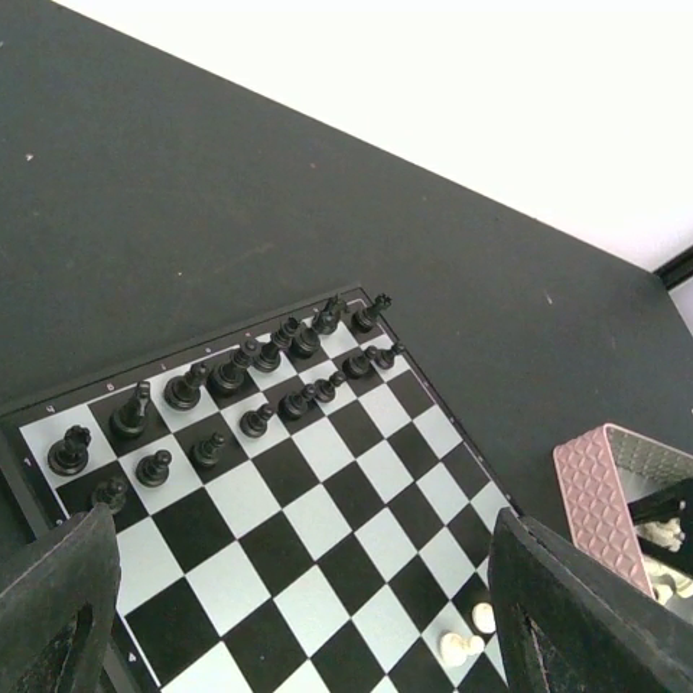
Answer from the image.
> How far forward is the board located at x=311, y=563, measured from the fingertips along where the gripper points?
14.4 cm
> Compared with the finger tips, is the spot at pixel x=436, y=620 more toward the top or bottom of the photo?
bottom
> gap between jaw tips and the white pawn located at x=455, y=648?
26.1 cm
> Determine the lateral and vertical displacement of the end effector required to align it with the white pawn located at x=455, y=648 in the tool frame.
right 8.1 cm, down 20.8 cm
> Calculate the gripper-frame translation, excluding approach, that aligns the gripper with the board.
right 0.2 cm, down 15.5 cm
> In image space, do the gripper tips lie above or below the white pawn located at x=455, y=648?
above
